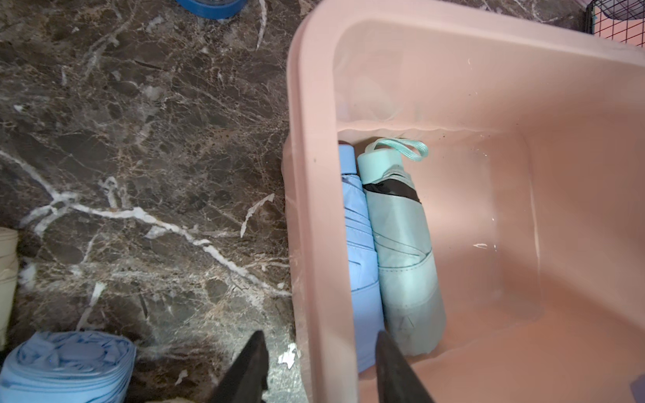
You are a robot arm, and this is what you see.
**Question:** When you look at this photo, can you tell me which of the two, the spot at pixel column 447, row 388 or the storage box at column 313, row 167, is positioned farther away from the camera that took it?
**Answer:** spot at pixel column 447, row 388

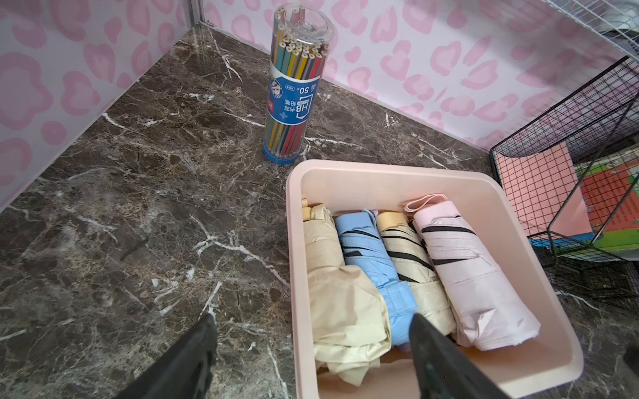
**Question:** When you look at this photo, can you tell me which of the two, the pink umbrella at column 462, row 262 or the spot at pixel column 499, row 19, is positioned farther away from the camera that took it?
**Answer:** spot at pixel column 499, row 19

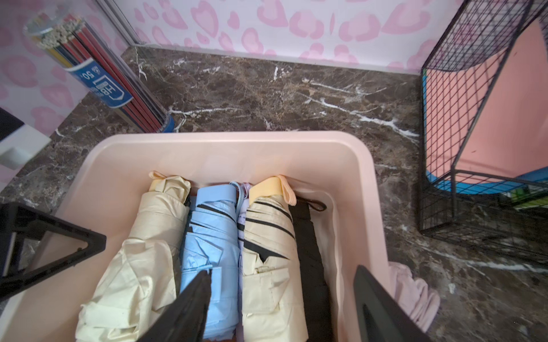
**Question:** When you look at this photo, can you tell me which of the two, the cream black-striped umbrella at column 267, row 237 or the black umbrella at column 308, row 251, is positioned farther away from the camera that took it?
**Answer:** black umbrella

